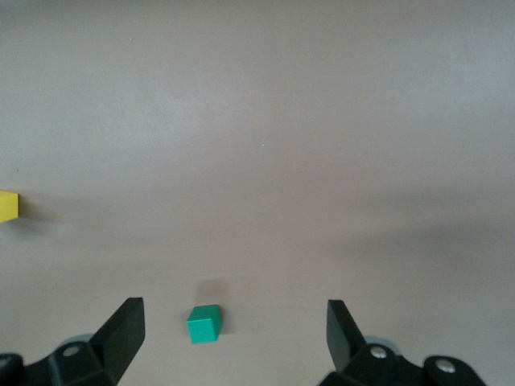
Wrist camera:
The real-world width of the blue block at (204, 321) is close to 2.6 in.
